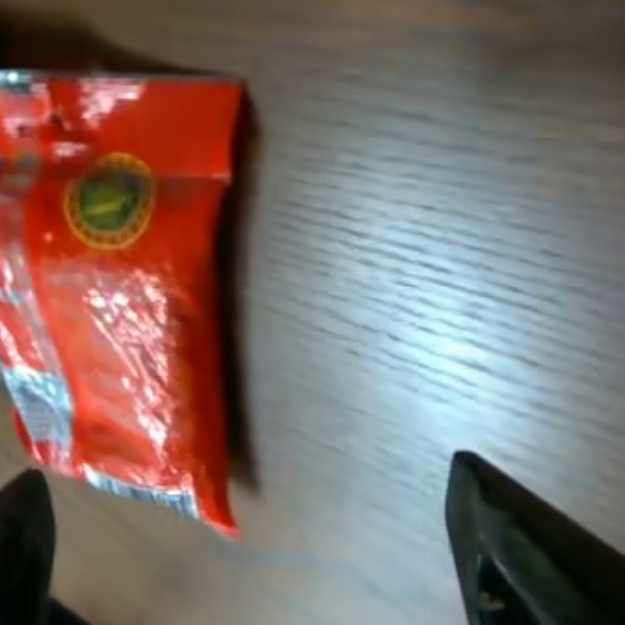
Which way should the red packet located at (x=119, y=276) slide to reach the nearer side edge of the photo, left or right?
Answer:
left
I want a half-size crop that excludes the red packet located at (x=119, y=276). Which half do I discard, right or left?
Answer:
left
